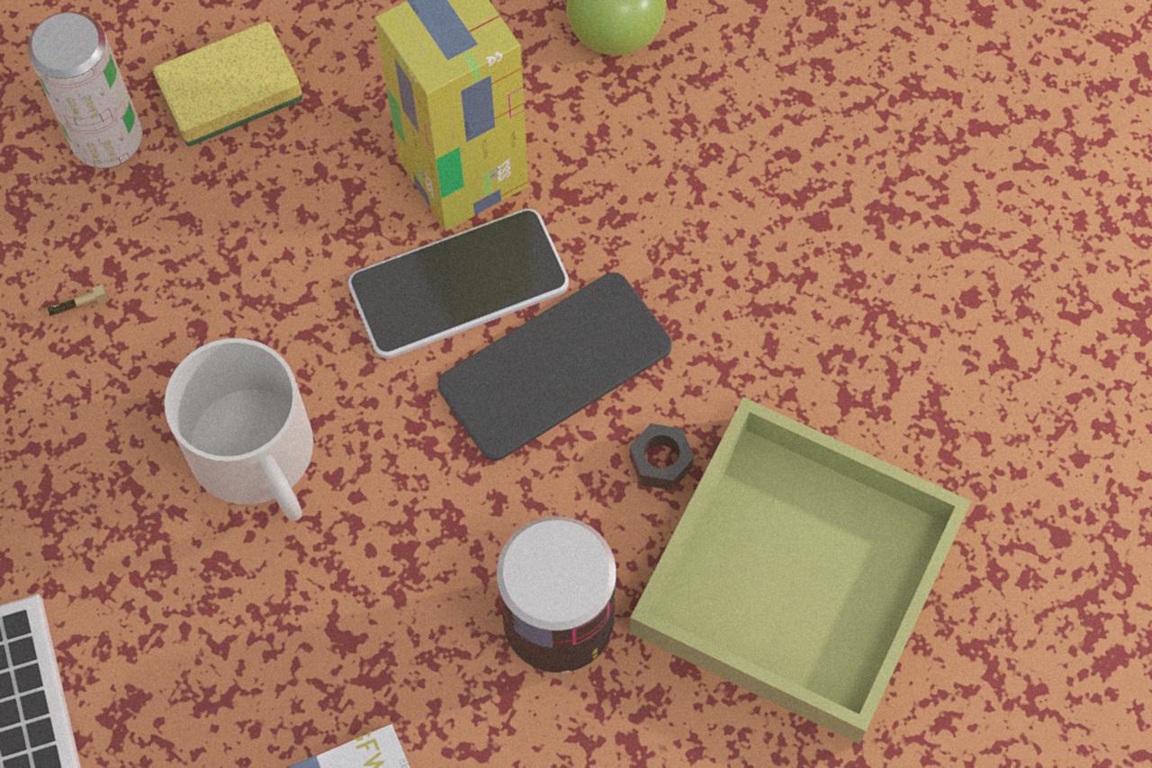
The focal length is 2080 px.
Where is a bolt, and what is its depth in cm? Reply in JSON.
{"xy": [80, 300], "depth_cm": 147.3}
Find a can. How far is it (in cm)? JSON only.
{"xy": [557, 593], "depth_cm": 128.3}
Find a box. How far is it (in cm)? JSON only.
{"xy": [455, 103], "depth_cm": 135.7}
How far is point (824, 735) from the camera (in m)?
1.359
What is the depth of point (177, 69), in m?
1.528
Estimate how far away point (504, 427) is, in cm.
143.6
